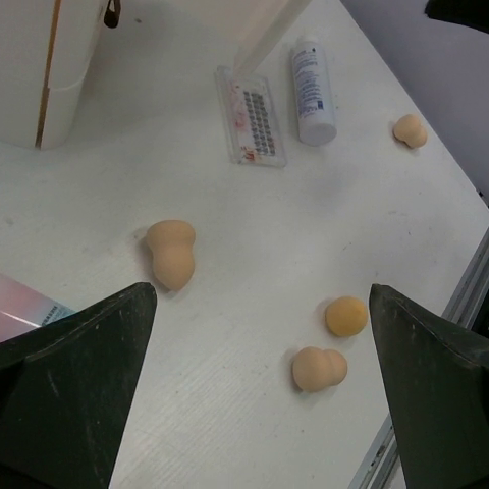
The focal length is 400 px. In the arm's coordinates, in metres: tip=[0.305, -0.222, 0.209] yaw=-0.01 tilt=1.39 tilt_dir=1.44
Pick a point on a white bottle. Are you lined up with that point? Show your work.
White bottle: pixel (317, 126)
Going straight down, the gripper lands at: (129, 369)
Error right in the image ≈ 0.153 m
Error up in the image ≈ 0.278 m
Image right, in the arm's axes = (cos(yaw), sin(yaw)) = (cos(-0.01), sin(-0.01)) = (1.000, -0.010)
Image up, in the arm's axes = (-sin(yaw), cos(yaw)) = (0.010, 1.000)
Move = error right × image right + error up × image up = 0.153 × (1.000, -0.010) + 0.278 × (0.010, 1.000) = (0.156, 0.276) m
Target = tip + move = (0.305, -0.222) + (0.156, 0.276) = (0.461, 0.054) m
Distance to move = √(0.156² + 0.276²) = 0.317 m
Lined up (within 0.02 m)? 0.317 ≥ 0.02, so no
